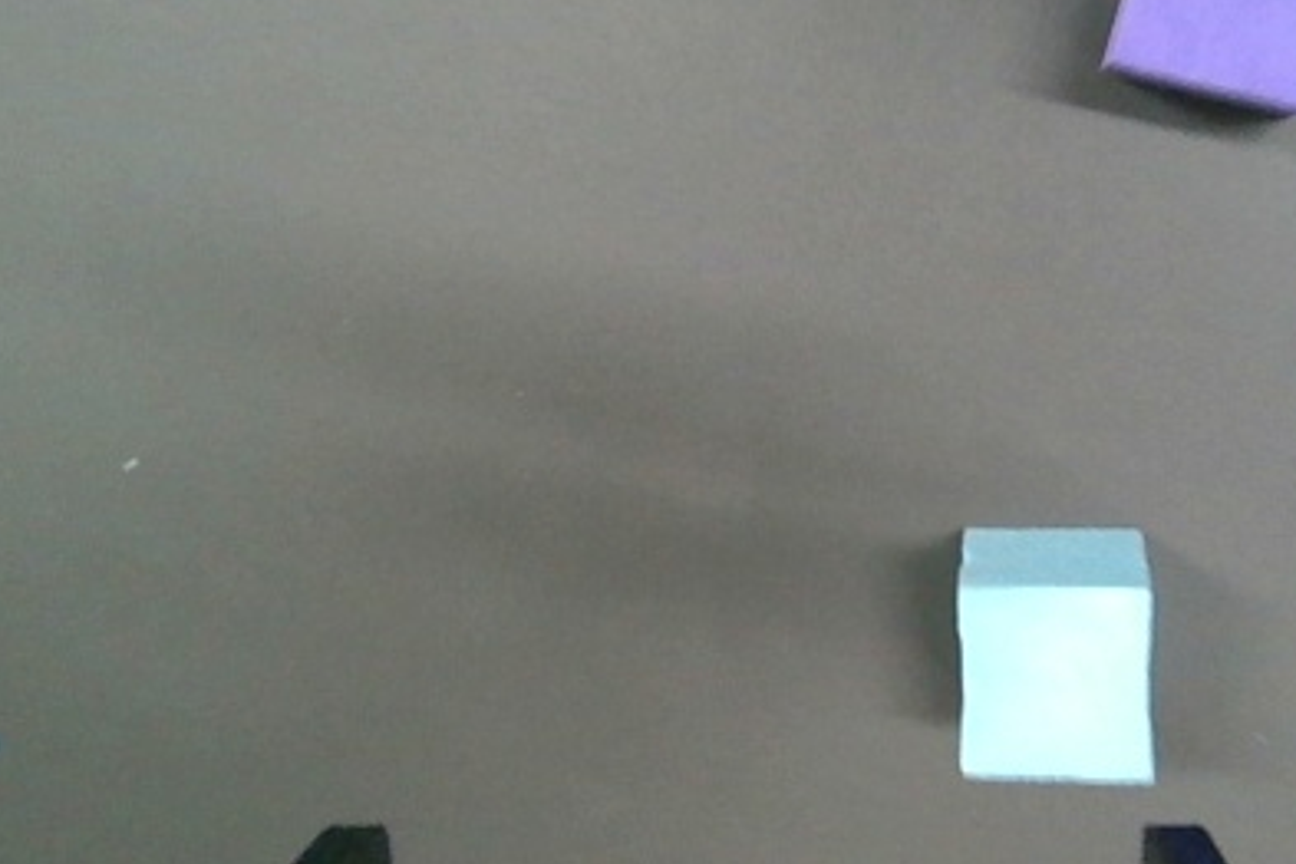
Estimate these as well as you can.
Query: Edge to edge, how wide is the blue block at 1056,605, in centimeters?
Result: ~5.5 centimeters
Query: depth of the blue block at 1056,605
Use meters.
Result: ~0.384 meters
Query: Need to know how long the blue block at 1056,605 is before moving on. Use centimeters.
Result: ~8.2 centimeters
